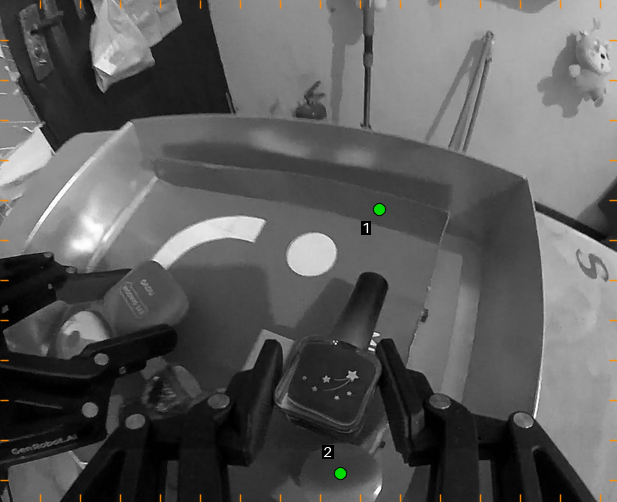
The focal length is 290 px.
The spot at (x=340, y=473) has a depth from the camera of 101mm.
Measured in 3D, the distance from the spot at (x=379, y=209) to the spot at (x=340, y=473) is 151mm.
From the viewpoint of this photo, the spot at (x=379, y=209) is 179mm away.
